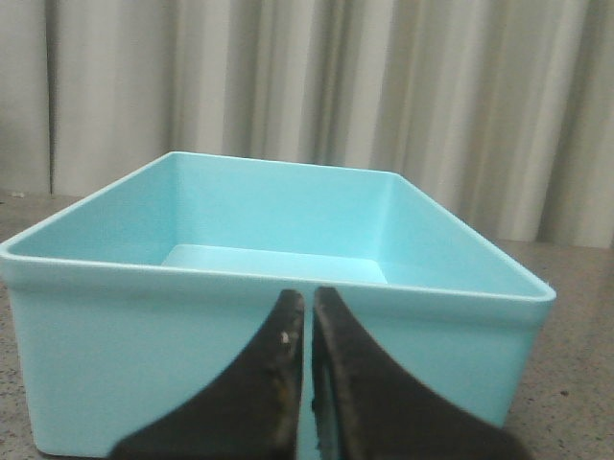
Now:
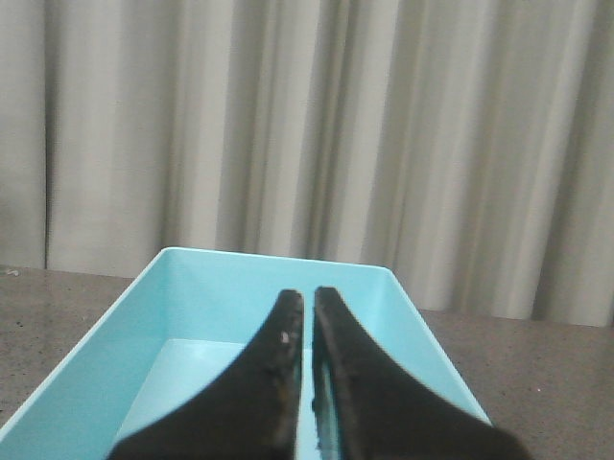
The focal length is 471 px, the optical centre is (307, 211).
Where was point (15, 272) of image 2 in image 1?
[21, 194]
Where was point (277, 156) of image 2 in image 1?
[282, 77]
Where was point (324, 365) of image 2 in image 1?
on the gripper
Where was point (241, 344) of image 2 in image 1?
[249, 250]
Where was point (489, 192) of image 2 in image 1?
[497, 113]
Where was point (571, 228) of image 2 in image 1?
[578, 149]
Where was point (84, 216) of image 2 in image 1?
[88, 137]
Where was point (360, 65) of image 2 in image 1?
out of view
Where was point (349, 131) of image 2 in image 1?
[355, 50]
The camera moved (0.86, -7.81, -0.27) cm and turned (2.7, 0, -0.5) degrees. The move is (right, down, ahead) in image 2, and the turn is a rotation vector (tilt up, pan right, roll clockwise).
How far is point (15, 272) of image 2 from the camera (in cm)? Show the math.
Match in image 1: (21, 194)
Lens distortion: small
With the camera's turn undone = (21, 194) rotated by (-2.7, 0, 0.5) degrees = (21, 214)
Shift in y = 214 - 272 = -58 px
Pixels from centre = 214 - 211 = 3 px
Depth = (focal length × move down - pixels from centre × move ahead) / shift = (471 × (-7.81) - 3 × (-0.27)) / (-58) = (-3678.51 - (-0.81)) / (-58) = -3677.7 / (-58) = 63.4 cm
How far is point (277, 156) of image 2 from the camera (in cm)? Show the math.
Match in image 1: (282, 77)
Lens distortion: small
With the camera's turn undone = (282, 77) rotated by (-2.7, 0, 0.5) degrees = (283, 100)
Shift in y = 100 - 156 = -56 px
Pixels from centre = 100 - 211 = -111 px
Depth = (focal length × move down - pixels from centre × move ahead) / shift = (471 × (-7.81) - (-111) × (-0.27)) / (-56) = (-3678.51 - 29.97) / (-56) = -3708.48 / (-56) = 66.2 cm
